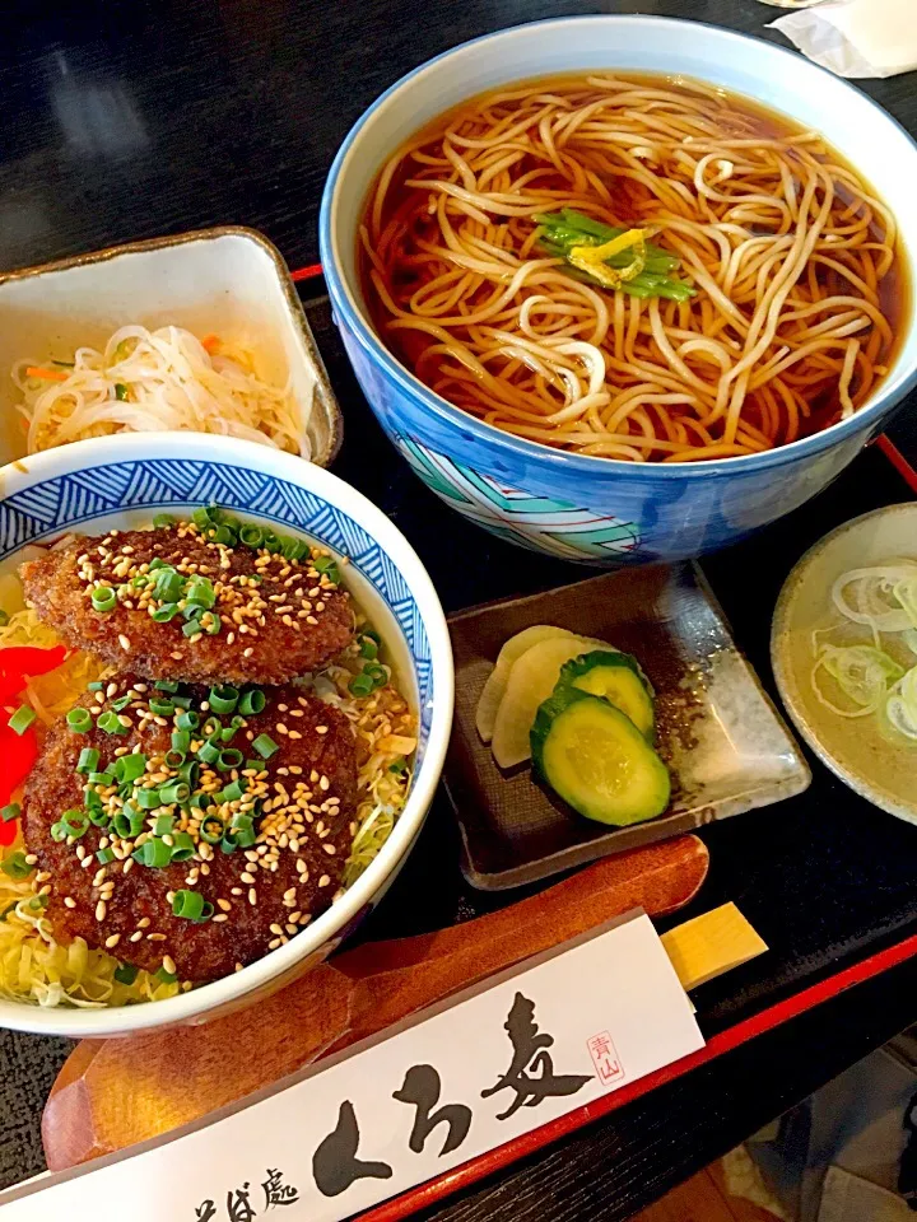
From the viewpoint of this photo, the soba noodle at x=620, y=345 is 16.0 in away.
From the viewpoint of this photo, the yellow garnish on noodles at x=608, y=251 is 16.0 in away.
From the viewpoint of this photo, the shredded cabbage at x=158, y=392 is 17.9 in away.
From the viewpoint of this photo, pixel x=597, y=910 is 14.6 in away.
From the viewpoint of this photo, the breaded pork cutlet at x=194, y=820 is 13.6 in away.
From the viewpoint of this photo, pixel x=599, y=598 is 17.0 in away.
